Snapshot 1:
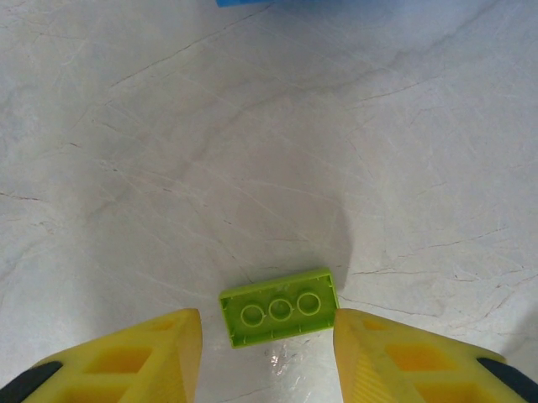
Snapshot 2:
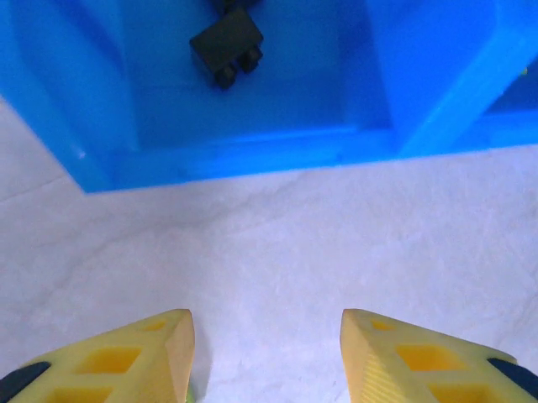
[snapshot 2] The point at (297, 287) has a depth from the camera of 21.4 centimeters.
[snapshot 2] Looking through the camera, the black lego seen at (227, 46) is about 16.2 centimeters away.
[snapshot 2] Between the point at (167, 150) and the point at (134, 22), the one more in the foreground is the point at (167, 150).
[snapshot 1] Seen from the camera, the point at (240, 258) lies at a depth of 19.2 centimeters.
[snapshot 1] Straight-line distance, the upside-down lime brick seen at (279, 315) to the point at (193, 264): 5.7 centimeters.
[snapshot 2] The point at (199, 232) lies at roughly 20.0 centimeters from the camera.
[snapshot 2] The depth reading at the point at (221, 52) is 16.2 centimeters.
